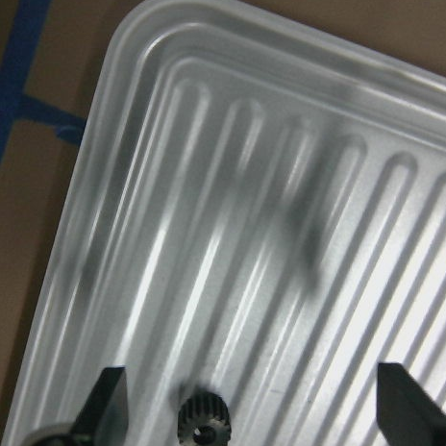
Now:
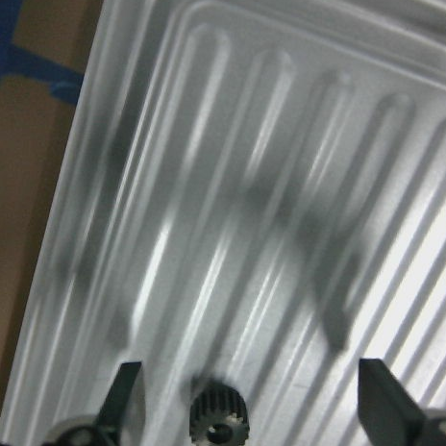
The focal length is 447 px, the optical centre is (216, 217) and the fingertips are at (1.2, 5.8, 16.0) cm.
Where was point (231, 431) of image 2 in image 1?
[214, 433]
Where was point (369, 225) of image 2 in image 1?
[333, 245]
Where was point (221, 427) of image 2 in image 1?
[206, 429]
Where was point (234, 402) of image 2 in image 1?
[217, 406]
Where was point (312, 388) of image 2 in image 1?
[287, 393]
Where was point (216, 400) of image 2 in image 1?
[201, 404]
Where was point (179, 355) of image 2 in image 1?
[168, 364]
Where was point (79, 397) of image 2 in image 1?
[77, 404]
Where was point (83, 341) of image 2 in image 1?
[83, 348]
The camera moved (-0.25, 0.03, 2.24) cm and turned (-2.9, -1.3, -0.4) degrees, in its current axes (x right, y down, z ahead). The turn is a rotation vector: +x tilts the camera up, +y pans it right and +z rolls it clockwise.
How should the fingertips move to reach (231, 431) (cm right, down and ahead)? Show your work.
Match in image 1: (214, 433)
Lens distortion: small
Without the rotation = (214, 433) rotated by (2.9, 1.3, 0.4) degrees = (223, 406)
Disparity in y = 406 − 431 = -25 px
Pixels from centre = 406 − 217 = 189 px
Depth = (focal length × move down − pixels from centre × move ahead) ÷ disparity = (447 × 0.03 − 189 × 2.24) ÷ (-25) = (13.41 − 423.36) ÷ (-25) = -409.95 ÷ (-25) = 16.4 cm
Right of the camera = (x − centre x) × depth ÷ focal length = (231 − 216) × 16.4 ÷ 447 = 0.6 cm
Down from the camera = (y − centre y) × depth ÷ focal length = (431 − 217) × 16.4 ÷ 447 = 7.9 cm
From the fingertips = (right, down, depth) − fingertips = (0.6, 7.9, 16.4) − (1.2, 5.8, 16.0) = (-0.6, 2.1, 0.4) cm
Would closing now pinch that exact spot? no
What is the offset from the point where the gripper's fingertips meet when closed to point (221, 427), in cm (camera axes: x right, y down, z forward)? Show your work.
Match in image 1: (206, 429)
Lens distortion: small
Without the rotation = (206, 429) rotated by (2.9, 1.3, 0.4) degrees = (215, 402)
Disparity in y = 402 − 427 = -25 px
Pixels from centre = 402 − 217 = 185 px
Depth = (focal length × move down − pixels from centre × move ahead) ÷ disparity = (447 × 0.03 − 185 × 2.24) ÷ (-25) = (13.41 − 414.4) ÷ (-25) = -400.99 ÷ (-25) = 16.0 cm
Right of the camera = (x − centre x) × depth ÷ focal length = (221 − 216) × 16.0 ÷ 447 = 0.2 cm
Down from the camera = (y − centre y) × depth ÷ focal length = (427 − 217) × 16.0 ÷ 447 = 7.5 cm
From the fingertips = (right, down, depth) − fingertips = (0.2, 7.5, 16.0) − (1.2, 5.8, 16.0) = (-1.0, 1.7, 0.0) cm
Would closing now pinch that exact spot? maybe
